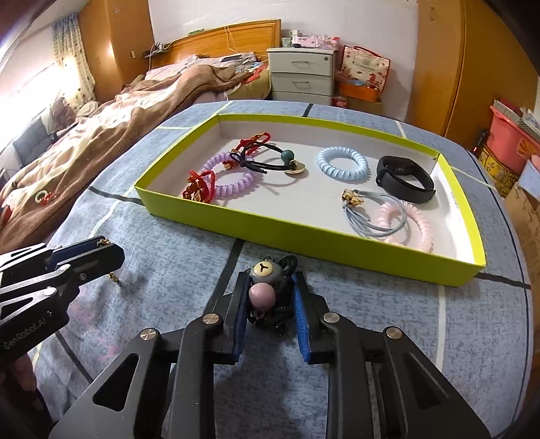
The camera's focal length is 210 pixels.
Write the position of the pink ball relative to the camera as x, y, z, in millimeters, using the axes x forward, y right, z up. Answer: (103, -1, -30)
